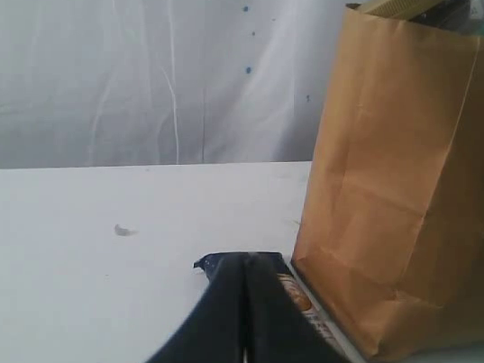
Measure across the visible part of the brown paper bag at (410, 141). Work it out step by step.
Actual size ≈ 25.6 cm
Edges: (410, 22), (410, 353)
Apparent size = 353 - 22 = 331 px
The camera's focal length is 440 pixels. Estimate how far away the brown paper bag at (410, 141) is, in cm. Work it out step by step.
Distance from the camera = focal length × actual size / apparent size = 440 × 25.6 / 331 = 34.0 cm
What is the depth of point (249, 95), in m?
0.798
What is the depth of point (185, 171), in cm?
73.7
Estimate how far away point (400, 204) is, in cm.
33.1
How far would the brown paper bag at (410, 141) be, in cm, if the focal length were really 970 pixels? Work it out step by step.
Distance from the camera = focal length × actual size / apparent size = 970 × 25.6 / 331 = 75.0 cm
